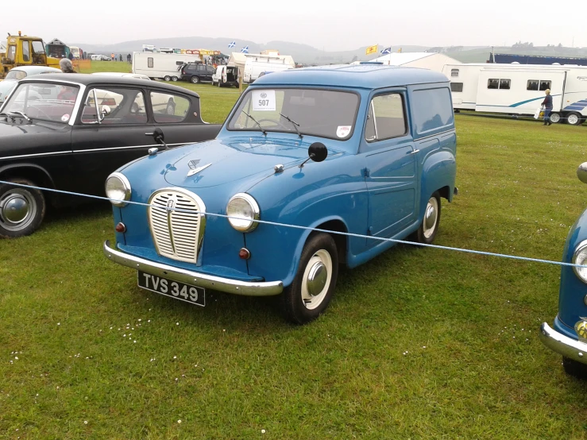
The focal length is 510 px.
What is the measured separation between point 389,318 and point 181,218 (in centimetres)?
184

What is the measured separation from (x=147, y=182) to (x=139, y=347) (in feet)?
4.04

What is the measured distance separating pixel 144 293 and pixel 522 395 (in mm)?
3060

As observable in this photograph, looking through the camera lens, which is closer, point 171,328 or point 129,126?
point 171,328

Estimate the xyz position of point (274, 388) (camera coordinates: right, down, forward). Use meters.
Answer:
(-0.12, 1.06, 3.22)

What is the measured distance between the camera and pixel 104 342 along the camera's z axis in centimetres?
370

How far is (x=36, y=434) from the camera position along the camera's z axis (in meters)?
2.80

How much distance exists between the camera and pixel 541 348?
3.74m

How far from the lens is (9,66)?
85.7 ft

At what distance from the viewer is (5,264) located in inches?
197

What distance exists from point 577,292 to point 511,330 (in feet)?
4.06

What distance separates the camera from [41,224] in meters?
6.16

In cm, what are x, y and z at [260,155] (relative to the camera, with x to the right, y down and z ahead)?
(-26, -53, 418)

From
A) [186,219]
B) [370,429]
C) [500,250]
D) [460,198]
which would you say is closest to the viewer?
[370,429]

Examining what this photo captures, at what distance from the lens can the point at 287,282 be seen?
3568mm

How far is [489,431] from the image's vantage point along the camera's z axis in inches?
114

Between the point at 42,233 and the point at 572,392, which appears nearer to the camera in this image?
the point at 572,392

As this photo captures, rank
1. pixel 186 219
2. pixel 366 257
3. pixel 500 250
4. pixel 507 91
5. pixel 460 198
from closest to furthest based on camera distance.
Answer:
pixel 186 219 → pixel 366 257 → pixel 500 250 → pixel 460 198 → pixel 507 91

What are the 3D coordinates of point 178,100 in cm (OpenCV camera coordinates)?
(-165, -171, 736)

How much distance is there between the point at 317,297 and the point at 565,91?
2379cm

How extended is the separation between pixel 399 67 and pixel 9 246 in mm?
4522

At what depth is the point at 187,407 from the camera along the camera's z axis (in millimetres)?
3045

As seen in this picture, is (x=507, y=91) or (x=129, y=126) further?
(x=507, y=91)
